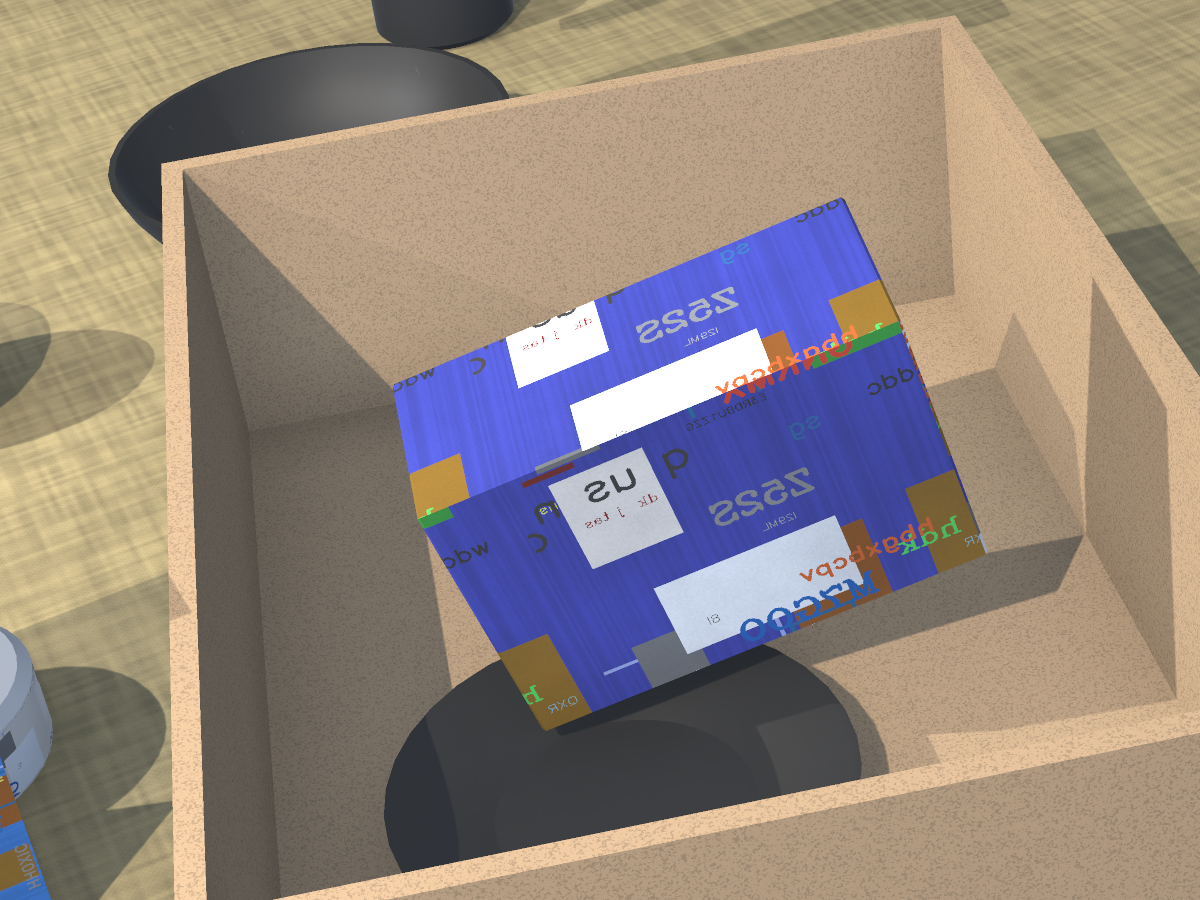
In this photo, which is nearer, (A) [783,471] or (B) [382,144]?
(A) [783,471]

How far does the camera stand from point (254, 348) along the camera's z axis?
941 mm

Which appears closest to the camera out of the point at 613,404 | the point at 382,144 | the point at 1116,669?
the point at 613,404

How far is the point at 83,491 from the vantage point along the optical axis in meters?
0.947

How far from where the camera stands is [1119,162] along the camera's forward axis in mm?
1052

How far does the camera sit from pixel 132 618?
0.877m

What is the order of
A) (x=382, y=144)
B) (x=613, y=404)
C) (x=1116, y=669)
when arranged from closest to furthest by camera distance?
(x=613, y=404), (x=1116, y=669), (x=382, y=144)

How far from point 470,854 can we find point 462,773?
35mm

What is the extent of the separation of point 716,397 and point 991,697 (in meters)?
0.153

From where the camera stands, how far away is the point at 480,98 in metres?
1.089

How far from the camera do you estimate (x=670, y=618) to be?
0.753 metres

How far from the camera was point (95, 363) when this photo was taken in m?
1.024

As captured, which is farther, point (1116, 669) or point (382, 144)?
point (382, 144)

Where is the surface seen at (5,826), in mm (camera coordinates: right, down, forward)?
(-174, 110, 718)

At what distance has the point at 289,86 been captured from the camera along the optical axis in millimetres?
1130

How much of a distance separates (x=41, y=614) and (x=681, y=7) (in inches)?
20.09

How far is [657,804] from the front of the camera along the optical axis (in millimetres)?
754

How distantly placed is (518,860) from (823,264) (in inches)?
8.92

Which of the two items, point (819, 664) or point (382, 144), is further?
point (382, 144)

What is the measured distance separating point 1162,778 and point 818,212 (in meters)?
0.224

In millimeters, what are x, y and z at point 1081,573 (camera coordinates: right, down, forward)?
(162, 42, 825)

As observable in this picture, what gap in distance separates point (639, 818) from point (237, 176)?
0.978 feet

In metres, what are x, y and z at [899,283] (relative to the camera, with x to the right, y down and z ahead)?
(0.118, -0.066, 0.970)
